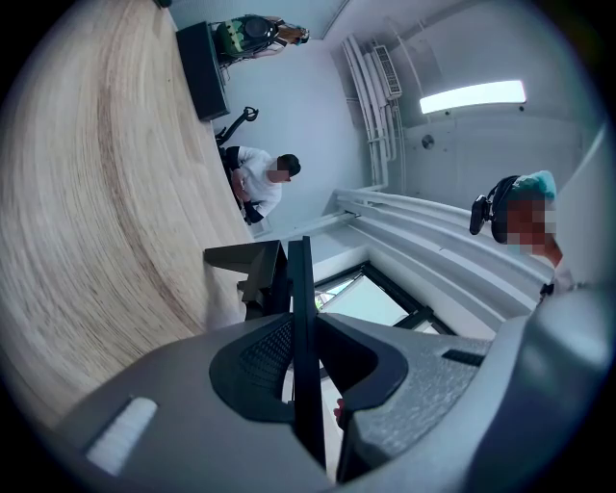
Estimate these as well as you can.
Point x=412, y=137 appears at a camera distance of 165 cm.
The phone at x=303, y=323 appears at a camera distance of 9 cm.
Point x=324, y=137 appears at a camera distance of 202 cm.
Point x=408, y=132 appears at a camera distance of 167 cm.
